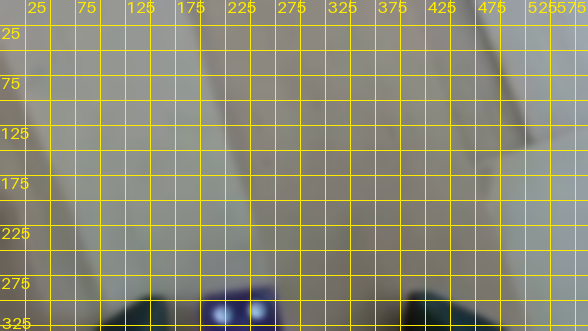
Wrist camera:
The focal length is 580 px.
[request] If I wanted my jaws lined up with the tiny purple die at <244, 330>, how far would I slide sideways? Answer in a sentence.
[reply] The side-to-side move that centers the gripper on the tiny purple die at <244, 330> is 1.1 cm to the left.
